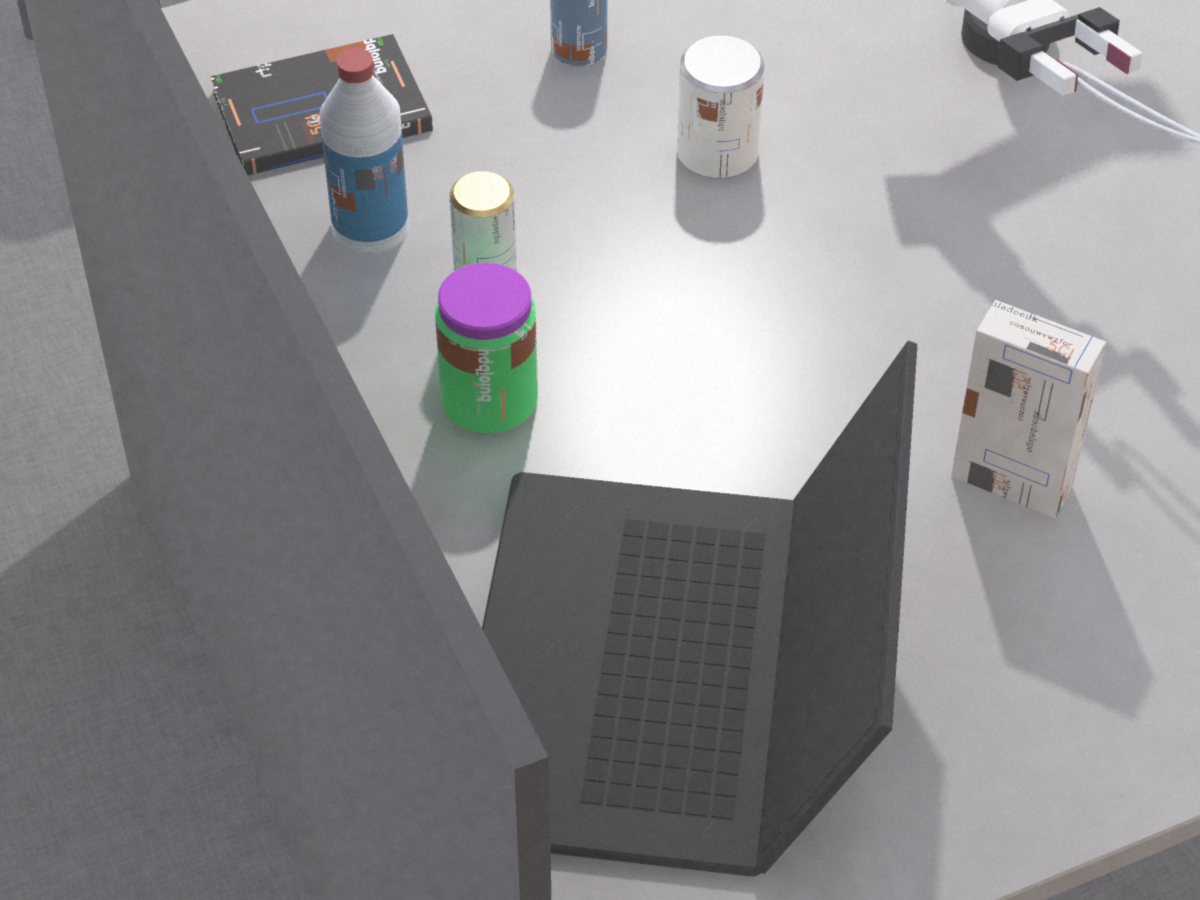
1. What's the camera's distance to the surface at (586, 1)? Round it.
2.3 m
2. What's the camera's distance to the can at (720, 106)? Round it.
2.2 m
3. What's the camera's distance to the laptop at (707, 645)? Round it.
1.9 m
